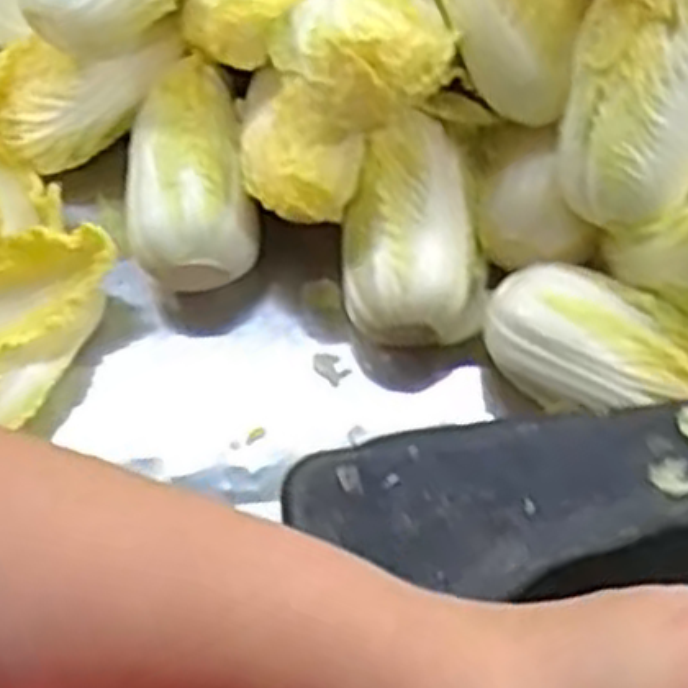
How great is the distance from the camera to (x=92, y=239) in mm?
616

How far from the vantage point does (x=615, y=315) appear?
0.569 m

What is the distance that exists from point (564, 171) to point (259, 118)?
0.537 ft

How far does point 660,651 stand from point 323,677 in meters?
0.079

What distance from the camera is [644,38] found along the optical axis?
54.1 centimetres

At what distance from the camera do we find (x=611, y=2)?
0.555m

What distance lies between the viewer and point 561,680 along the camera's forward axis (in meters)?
0.270

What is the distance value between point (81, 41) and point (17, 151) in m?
0.081

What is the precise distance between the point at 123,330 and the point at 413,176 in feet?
0.604

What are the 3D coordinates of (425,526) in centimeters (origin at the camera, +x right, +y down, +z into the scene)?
(2.8, 6.3, 40.4)

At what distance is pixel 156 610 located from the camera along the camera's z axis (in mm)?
298

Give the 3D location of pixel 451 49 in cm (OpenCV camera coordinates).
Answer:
(5.3, -14.6, 56.9)

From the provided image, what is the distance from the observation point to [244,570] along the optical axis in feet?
0.983

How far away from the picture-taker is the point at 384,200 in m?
0.602

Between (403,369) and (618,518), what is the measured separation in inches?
9.59

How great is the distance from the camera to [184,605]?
29.6cm

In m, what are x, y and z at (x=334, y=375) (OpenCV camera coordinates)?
(-0.005, 0.017, 0.632)
